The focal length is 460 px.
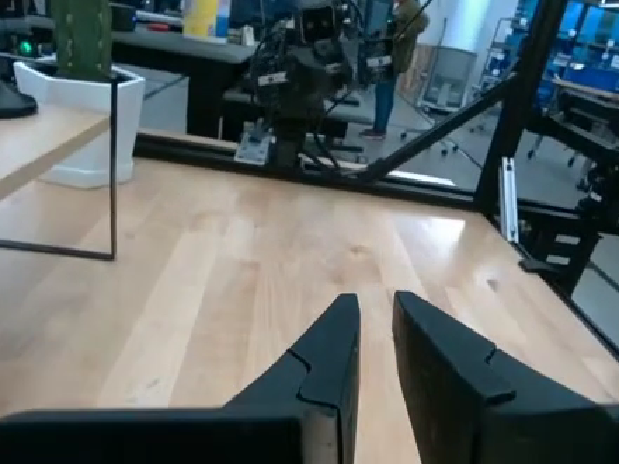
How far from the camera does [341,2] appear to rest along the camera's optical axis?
22.72 inches

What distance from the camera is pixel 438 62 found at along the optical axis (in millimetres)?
4358

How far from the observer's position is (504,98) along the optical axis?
72.2 cm

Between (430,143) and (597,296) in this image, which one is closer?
(430,143)

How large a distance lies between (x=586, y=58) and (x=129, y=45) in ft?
14.811

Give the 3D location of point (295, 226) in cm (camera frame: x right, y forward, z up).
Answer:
(-1.8, 61.0, 0.7)

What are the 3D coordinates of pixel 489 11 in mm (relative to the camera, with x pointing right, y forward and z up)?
(1699, 4181, 2081)

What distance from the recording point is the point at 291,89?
565mm

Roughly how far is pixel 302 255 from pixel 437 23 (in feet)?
14.752

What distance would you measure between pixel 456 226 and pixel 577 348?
29.6 centimetres

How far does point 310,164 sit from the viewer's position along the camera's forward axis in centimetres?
80.0

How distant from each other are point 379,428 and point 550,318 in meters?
0.287

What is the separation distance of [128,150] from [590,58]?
4806 millimetres

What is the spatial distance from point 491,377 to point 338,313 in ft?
0.116

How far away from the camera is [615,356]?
451mm

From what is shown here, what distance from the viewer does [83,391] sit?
311mm

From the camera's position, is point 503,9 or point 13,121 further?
point 503,9

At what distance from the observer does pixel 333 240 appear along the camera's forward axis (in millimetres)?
594

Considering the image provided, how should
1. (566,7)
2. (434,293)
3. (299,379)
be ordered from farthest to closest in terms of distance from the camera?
(566,7)
(434,293)
(299,379)

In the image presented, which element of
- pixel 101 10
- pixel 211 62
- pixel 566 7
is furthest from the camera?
pixel 211 62

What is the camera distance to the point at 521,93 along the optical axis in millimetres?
712

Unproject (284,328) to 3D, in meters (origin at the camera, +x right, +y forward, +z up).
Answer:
(-0.022, 0.409, -0.087)

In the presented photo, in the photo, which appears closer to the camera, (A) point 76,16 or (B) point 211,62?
(A) point 76,16
